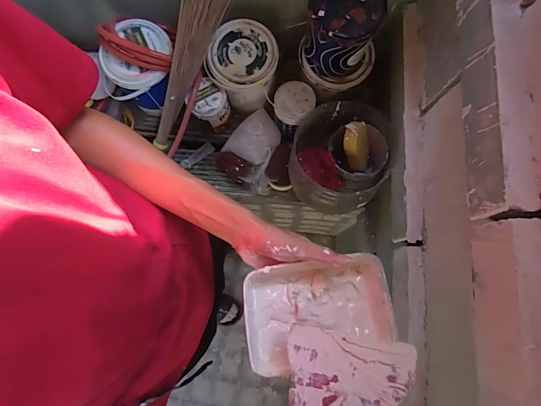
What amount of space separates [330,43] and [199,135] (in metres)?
0.484

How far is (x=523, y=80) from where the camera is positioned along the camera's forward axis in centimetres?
41.7

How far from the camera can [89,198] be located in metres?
0.284

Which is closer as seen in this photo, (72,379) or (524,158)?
(72,379)

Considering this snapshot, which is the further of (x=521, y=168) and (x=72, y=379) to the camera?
(x=521, y=168)

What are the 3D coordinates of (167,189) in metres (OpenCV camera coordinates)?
(-0.123, -0.016, 0.387)

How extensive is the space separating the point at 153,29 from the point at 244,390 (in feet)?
4.246

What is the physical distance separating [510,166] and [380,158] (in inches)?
18.40

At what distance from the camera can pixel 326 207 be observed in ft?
2.640

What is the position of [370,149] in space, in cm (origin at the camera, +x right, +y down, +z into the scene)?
(26.1, -14.0, 85.0)

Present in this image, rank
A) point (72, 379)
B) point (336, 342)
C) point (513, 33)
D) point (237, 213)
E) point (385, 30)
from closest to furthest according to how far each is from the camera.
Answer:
point (72, 379)
point (336, 342)
point (237, 213)
point (513, 33)
point (385, 30)

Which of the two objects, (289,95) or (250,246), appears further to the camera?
(289,95)

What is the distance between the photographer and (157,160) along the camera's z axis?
38.7 cm

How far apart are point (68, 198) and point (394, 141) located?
2.204 feet

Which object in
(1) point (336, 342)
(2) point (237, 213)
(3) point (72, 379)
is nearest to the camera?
(3) point (72, 379)

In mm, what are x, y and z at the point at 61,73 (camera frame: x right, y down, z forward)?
(-191, -118, 296)

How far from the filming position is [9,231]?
19.4 cm

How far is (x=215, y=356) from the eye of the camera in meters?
1.335

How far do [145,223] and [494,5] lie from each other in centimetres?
54.2

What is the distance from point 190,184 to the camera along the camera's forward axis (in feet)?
1.269

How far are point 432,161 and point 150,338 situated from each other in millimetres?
604

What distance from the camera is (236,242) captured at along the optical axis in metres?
0.396

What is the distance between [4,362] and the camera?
0.647 ft
